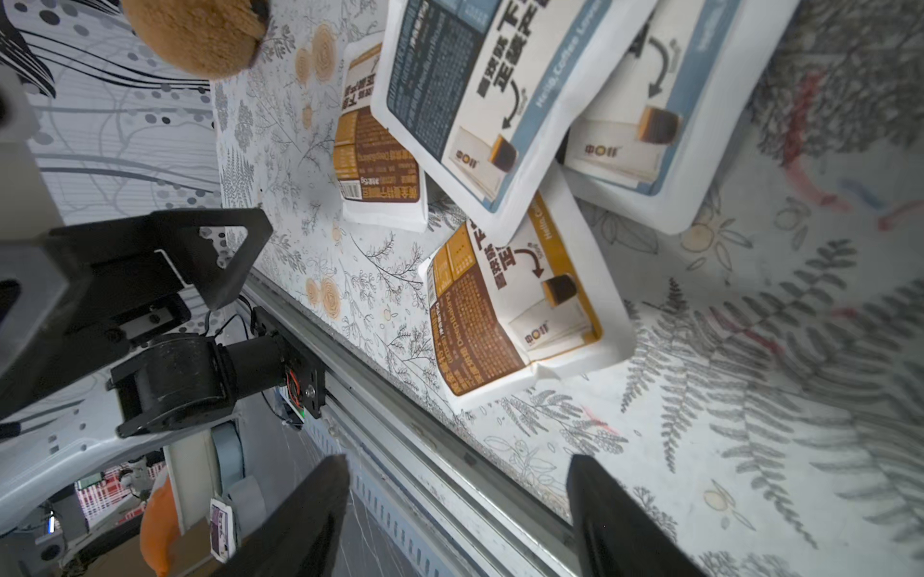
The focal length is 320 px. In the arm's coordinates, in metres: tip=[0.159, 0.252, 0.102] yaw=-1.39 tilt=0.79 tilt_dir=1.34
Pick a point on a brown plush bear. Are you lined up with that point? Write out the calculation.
Brown plush bear: pixel (203, 34)
Where the gripper would land, going straight down: (584, 372)
Error right in the picture ≈ -0.347 m
Error up in the picture ≈ 0.231 m
Picture right, in the arm's axes = (cos(yaw), sin(yaw)) = (cos(-1.39), sin(-1.39)) = (0.180, -0.984)
Picture up, in the arm's axes = (-sin(yaw), cos(yaw)) = (0.984, 0.180)
Move = error right * picture right + error up * picture up = -0.347 * (0.180, -0.984) + 0.231 * (0.984, 0.180) = (0.165, 0.383) m
Target = tip + move = (0.159, 0.252) + (0.165, 0.383) = (0.324, 0.635) m
Distance to move = sqrt(0.165^2 + 0.383^2) = 0.417 m
Lined up (within 0.02 m)? 0.417 >= 0.02, so no
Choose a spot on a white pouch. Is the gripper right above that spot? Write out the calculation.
White pouch: pixel (492, 70)
Where the gripper would land, going straight down: (584, 372)
Error right in the picture ≈ -0.032 m
Error up in the picture ≈ 0.126 m
Picture right, in the arm's axes = (cos(yaw), sin(yaw)) = (cos(-1.39), sin(-1.39)) = (0.180, -0.984)
Picture up, in the arm's axes = (-sin(yaw), cos(yaw)) = (0.984, 0.180)
Move = error right * picture right + error up * picture up = -0.032 * (0.180, -0.984) + 0.126 * (0.984, 0.180) = (0.118, 0.054) m
Target = tip + move = (0.159, 0.252) + (0.118, 0.054) = (0.277, 0.306) m
Distance to move = sqrt(0.118^2 + 0.054^2) = 0.130 m
Lined up (within 0.02 m)? 0.130 >= 0.02, so no
